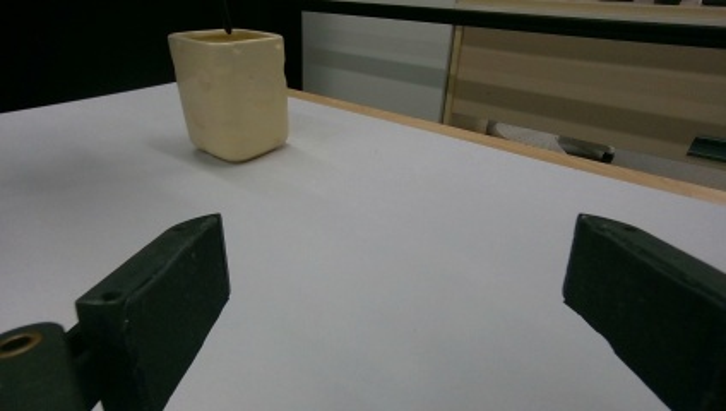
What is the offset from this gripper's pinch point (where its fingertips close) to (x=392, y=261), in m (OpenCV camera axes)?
(0.011, 0.029, 0.127)

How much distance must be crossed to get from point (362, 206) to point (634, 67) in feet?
4.124

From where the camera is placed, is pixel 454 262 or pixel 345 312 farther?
pixel 454 262

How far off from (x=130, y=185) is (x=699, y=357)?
36.0cm

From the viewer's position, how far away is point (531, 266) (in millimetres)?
238

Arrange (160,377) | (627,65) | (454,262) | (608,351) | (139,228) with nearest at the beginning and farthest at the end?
1. (160,377)
2. (608,351)
3. (454,262)
4. (139,228)
5. (627,65)

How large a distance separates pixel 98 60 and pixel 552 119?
1.400m

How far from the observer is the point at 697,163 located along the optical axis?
3.761 ft

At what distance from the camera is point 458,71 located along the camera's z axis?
1.452 meters

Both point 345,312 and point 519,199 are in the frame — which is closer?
point 345,312

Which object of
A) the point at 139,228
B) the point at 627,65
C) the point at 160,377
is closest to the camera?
the point at 160,377

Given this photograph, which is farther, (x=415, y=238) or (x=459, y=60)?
(x=459, y=60)

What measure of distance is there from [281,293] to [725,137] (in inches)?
56.46

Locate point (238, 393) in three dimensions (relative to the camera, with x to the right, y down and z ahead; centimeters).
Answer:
(-5.3, 8.1, 15.9)

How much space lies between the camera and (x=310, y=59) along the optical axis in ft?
5.750

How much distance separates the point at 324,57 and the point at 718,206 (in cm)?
162.1

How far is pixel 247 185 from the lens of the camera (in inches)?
12.62

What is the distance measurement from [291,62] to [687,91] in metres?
1.336

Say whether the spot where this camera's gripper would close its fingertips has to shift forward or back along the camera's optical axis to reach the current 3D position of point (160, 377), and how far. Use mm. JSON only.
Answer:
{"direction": "back", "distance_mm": 50}

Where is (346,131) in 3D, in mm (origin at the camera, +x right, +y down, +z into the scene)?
(-18, -89, 447)

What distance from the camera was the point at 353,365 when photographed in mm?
173

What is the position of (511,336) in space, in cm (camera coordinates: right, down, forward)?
(7.6, 6.7, 18.9)

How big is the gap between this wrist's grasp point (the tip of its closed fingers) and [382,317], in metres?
0.101

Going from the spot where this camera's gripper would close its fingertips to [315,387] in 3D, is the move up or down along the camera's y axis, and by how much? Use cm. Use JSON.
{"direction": "down", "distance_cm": 7.4}

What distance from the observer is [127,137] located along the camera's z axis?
40.7 cm

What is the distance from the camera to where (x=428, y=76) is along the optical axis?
1.485m

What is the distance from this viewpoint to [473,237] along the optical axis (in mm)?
265
